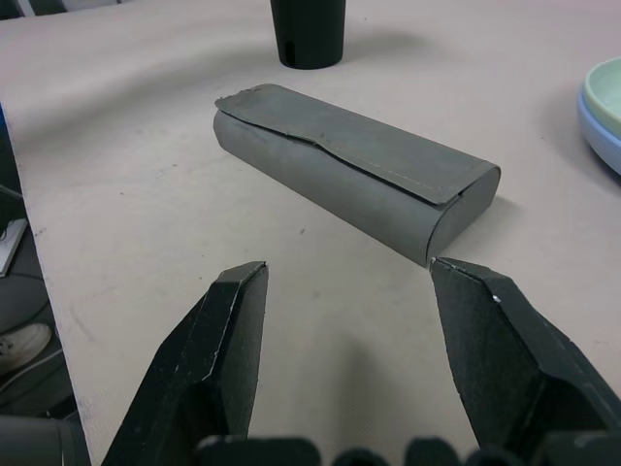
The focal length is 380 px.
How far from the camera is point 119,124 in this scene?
272mm

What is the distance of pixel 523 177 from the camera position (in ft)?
0.633

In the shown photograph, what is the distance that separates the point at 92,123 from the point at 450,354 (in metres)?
0.288

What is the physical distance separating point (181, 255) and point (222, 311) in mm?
105

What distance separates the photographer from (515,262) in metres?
0.154

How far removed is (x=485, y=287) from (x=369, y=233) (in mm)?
95

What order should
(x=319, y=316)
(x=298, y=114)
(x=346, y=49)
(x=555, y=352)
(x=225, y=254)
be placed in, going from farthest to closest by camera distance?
(x=346, y=49) > (x=298, y=114) > (x=225, y=254) > (x=319, y=316) > (x=555, y=352)

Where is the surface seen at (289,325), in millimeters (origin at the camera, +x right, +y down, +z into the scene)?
(-6, 33, 138)

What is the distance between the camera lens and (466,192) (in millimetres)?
147

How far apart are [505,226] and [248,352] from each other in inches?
5.39

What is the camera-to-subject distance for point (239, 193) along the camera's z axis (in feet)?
0.659

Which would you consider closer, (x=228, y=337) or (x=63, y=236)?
(x=228, y=337)

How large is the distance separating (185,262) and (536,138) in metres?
0.203

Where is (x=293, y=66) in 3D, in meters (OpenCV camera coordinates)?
(-0.012, -0.145, 0.327)

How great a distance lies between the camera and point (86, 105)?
303 mm

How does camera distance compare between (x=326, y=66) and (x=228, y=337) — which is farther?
(x=326, y=66)

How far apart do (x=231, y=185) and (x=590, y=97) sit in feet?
0.609

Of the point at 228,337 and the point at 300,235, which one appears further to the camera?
the point at 300,235

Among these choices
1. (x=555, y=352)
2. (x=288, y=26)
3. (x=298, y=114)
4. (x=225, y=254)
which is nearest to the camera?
(x=555, y=352)

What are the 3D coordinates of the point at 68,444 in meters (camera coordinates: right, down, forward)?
(-0.206, 0.180, 0.324)

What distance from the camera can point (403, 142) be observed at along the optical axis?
0.172 metres

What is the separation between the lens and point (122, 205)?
20.0 cm

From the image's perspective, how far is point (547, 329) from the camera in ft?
0.213
